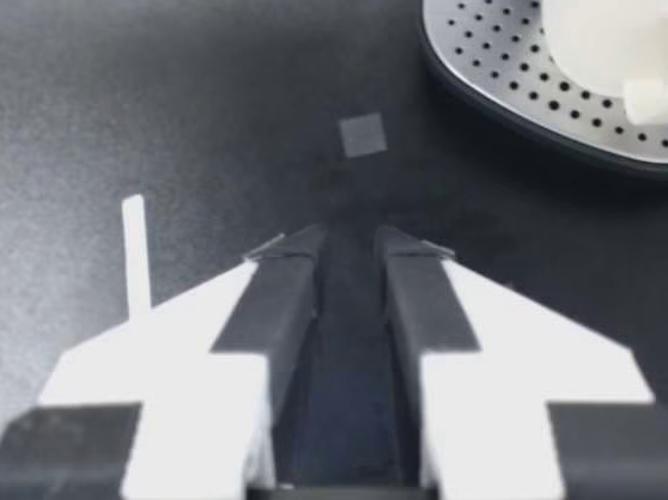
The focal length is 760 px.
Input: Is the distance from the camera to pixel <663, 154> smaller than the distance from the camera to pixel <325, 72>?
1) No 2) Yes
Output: 2
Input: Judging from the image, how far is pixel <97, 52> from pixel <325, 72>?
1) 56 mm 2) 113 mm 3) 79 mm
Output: 2
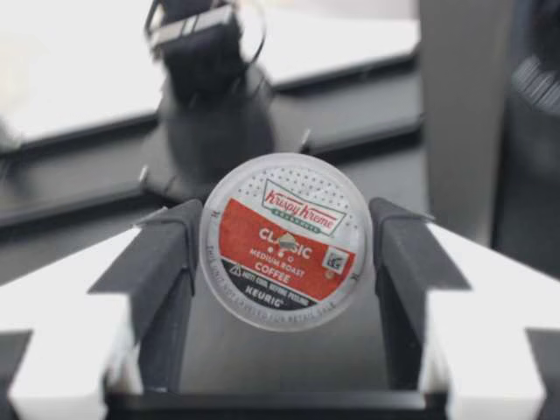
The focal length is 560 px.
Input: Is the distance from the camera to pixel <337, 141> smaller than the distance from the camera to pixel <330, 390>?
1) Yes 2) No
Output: 2
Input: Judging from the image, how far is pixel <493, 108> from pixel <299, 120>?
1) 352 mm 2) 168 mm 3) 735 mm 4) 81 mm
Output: 1
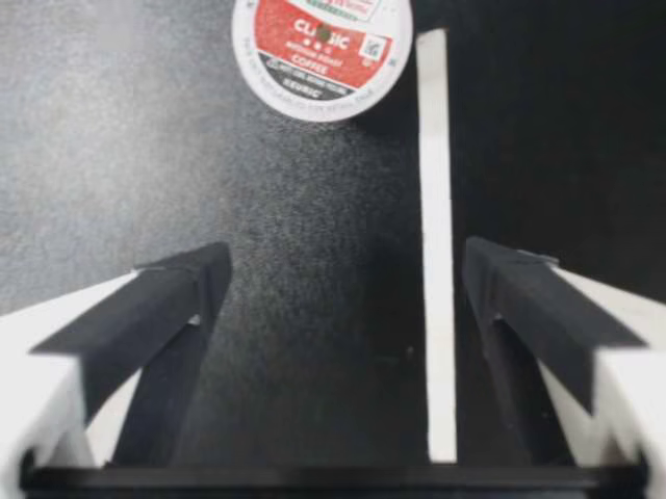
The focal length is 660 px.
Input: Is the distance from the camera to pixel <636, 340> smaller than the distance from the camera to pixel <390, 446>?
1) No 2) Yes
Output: 2
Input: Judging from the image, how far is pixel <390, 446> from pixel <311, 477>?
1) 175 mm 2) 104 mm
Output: 1
